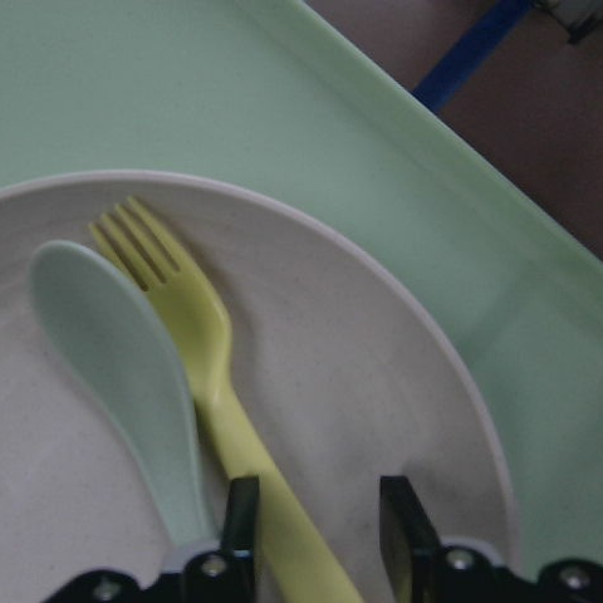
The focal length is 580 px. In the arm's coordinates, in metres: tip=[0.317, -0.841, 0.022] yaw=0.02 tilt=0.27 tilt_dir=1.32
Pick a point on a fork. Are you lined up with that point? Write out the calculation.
Fork: at (132, 239)
Going straight down, the gripper lands at: (312, 503)
Gap right in the image ≈ -0.052 m
Gap up in the image ≈ 0.079 m
Image right, in the arm's axes = (cos(yaw), sin(yaw)) = (cos(0.02), sin(0.02)) = (1.000, 0.020)
Image up, in the arm's axes = (-sin(yaw), cos(yaw)) = (-0.020, 1.000)
Move = gap right × image right + gap up × image up = -0.052 × (1.000, 0.020) + 0.079 × (-0.020, 1.000) = (-0.054, 0.078) m
Goal = tip + move = (0.317, -0.841) + (-0.054, 0.078) = (0.263, -0.763) m
Length of the move = √((-0.054)² + 0.078²) = 0.095 m
Lined up (within 0.02 m)? 0.095 ≥ 0.02, so no
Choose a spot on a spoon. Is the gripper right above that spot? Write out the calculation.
Spoon: at (96, 317)
Going straight down, the gripper lands at: (312, 503)
Gap right in the image ≈ -0.064 m
Gap up in the image ≈ 0.056 m
Image right, in the arm's axes = (cos(yaw), sin(yaw)) = (cos(0.02), sin(0.02)) = (1.000, 0.020)
Image up, in the arm's axes = (-sin(yaw), cos(yaw)) = (-0.020, 1.000)
Move = gap right × image right + gap up × image up = -0.064 × (1.000, 0.020) + 0.056 × (-0.020, 1.000) = (-0.065, 0.055) m
Goal = tip + move = (0.317, -0.841) + (-0.065, 0.055) = (0.252, -0.786) m
Length of the move = √((-0.065)² + 0.055²) = 0.085 m
Lined up (within 0.02 m)? 0.085 ≥ 0.02, so no
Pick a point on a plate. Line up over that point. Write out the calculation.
Plate: at (10, 490)
Going straight down, the gripper lands at: (312, 503)
Gap right in the image ≈ -0.090 m
Gap up in the image ≈ 0.006 m
Image right, in the arm's axes = (cos(yaw), sin(yaw)) = (cos(0.02), sin(0.02)) = (1.000, 0.020)
Image up, in the arm's axes = (-sin(yaw), cos(yaw)) = (-0.020, 1.000)
Move = gap right × image right + gap up × image up = -0.090 × (1.000, 0.020) + 0.006 × (-0.020, 1.000) = (-0.090, 0.004) m
Goal = tip + move = (0.317, -0.841) + (-0.090, 0.004) = (0.227, -0.837) m
Length of the move = √((-0.090)² + 0.004²) = 0.090 m
Lined up before the move (within 0.02 m)? 0.090 ≥ 0.02, so no
